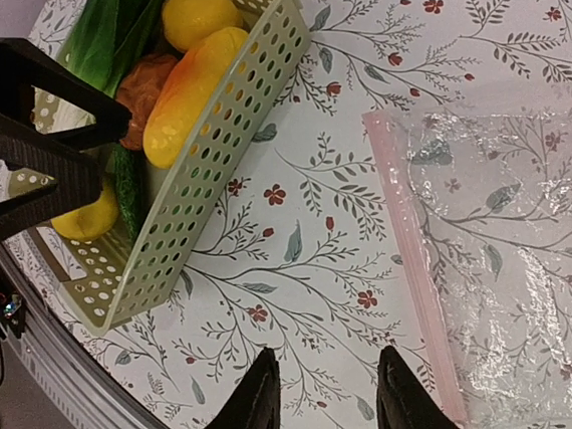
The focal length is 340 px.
[INFO] TCP to the food at (195,77) along tool axis: 15.8 centimetres
[INFO] offset to the lemon at (197,11), gripper frame: 9.9 centimetres left / 11.2 centimetres up / 20.6 centimetres forward
[INFO] left-right and up-down from the tool axis to the food at (195,77): 8.6 centimetres left / 6.3 centimetres up
[INFO] the basket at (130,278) along-axis distance ahead of gripper: 9.5 centimetres
